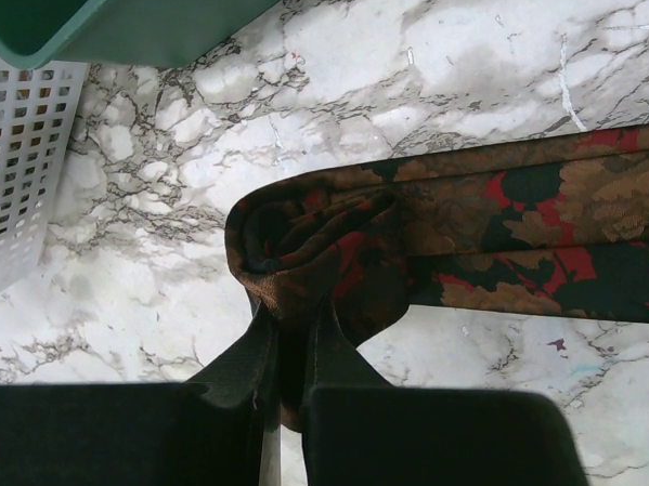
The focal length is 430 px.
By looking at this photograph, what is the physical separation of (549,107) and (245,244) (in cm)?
12.5

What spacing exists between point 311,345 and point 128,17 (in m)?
0.138

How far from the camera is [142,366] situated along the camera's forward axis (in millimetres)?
309

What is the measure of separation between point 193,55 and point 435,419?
22.4 cm

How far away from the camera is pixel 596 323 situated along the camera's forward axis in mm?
172

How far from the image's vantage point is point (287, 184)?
0.189 metres

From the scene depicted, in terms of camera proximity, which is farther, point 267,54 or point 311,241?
point 267,54

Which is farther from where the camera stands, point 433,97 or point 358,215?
point 433,97

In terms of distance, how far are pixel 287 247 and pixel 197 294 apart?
0.136 metres

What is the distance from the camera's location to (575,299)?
16.3 centimetres

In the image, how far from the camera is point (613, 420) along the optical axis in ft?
0.580

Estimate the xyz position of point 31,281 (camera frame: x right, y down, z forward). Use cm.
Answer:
(-24.5, 3.3, 35.0)

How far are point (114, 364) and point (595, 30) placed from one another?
0.355 metres

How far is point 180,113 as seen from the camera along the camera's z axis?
23.9cm

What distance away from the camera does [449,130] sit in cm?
17.9

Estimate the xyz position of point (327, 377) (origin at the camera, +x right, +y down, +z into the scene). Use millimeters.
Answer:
(1, 26, 80)

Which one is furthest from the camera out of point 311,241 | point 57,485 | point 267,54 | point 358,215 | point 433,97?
point 267,54

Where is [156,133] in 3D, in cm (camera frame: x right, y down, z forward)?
(-9.9, -6.4, 25.0)

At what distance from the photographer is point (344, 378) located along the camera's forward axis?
8.0 cm

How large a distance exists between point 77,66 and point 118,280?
14.0 cm

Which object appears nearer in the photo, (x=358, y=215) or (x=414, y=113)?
(x=358, y=215)

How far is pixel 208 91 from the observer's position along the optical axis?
0.746 feet

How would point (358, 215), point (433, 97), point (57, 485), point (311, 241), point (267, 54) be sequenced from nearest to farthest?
point (57, 485) → point (311, 241) → point (358, 215) → point (433, 97) → point (267, 54)
